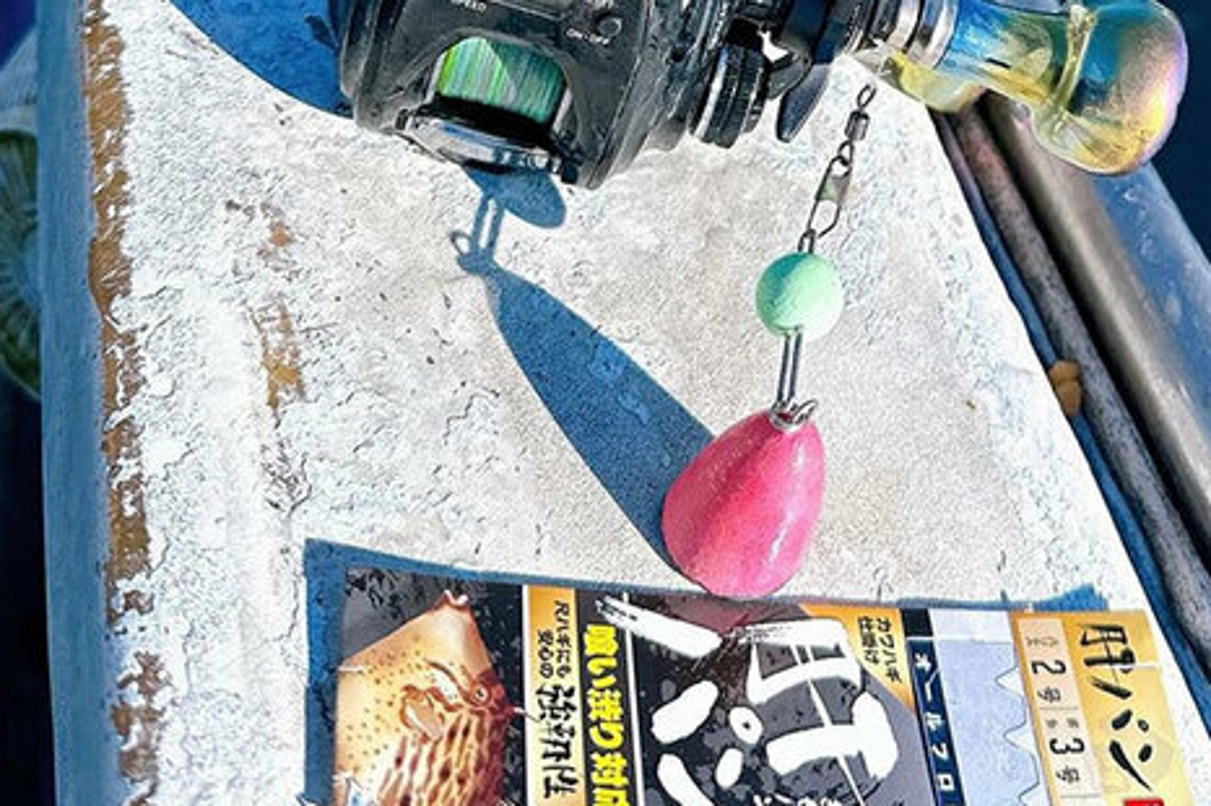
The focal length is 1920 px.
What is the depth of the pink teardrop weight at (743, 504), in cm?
37.4
